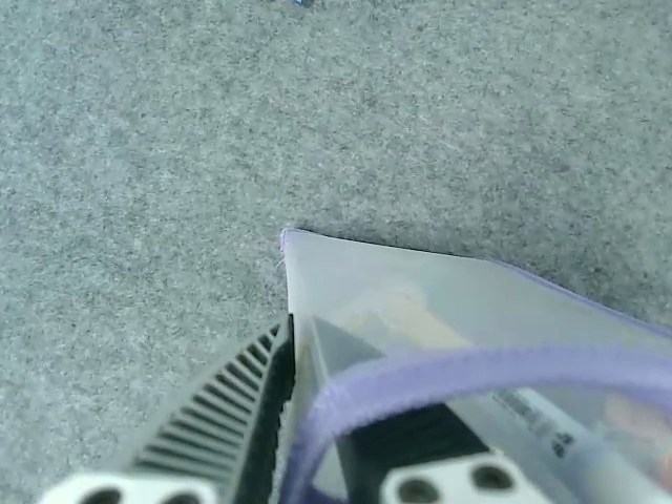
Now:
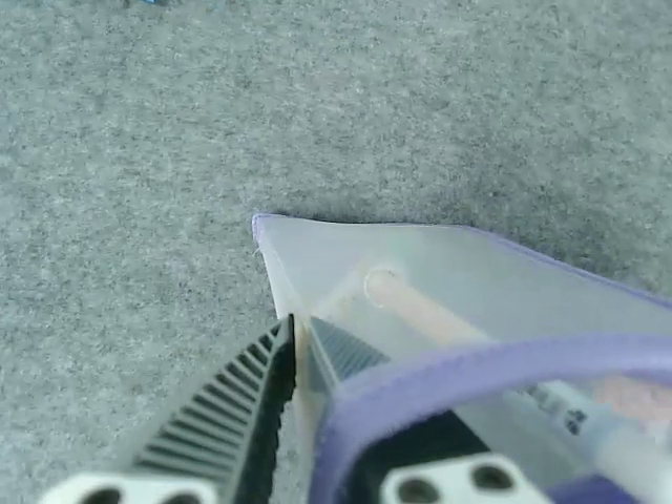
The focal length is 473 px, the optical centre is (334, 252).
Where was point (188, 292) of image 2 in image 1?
[271, 296]
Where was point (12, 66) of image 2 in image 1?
[147, 32]
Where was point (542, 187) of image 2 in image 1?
[644, 275]
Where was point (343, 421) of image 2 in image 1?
moved
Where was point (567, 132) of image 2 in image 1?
out of view
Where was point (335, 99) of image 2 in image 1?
[455, 138]
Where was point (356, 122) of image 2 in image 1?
[471, 166]
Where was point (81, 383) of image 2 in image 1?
[150, 360]
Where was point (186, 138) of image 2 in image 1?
[301, 143]
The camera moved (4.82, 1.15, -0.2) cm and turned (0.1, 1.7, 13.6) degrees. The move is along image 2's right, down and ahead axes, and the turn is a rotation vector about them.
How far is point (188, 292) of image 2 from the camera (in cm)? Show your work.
Match in image 1: (271, 296)
Lens distortion: small
Corrected for the turn = (271, 296) rotated by (-0.1, -1.7, -13.6) degrees = (269, 312)
Disparity in x = 269 - 188 = 81 px
Pixels from centre = 269 - 334 = -65 px
Depth = (focal length * move right - pixels from centre * move ahead) / disparity = (473 * 4.82 - (-65) * (-0.2)) / 81 = (2279.86 - 13) / 81 = 2266.86 / 81 = 28.0 cm
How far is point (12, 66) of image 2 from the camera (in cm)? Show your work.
Match in image 1: (147, 32)
Lens distortion: small
Corrected for the turn = (147, 32) rotated by (-0.1, -1.7, -13.6) degrees = (84, 82)
Disparity in x = 84 - 12 = 72 px
Pixels from centre = 84 - 334 = -250 px
Depth = (focal length * move right - pixels from centre * move ahead) / disparity = (473 * 4.82 - (-250) * (-0.2)) / 72 = (2279.86 - 50) / 72 = 2229.86 / 72 = 31.0 cm
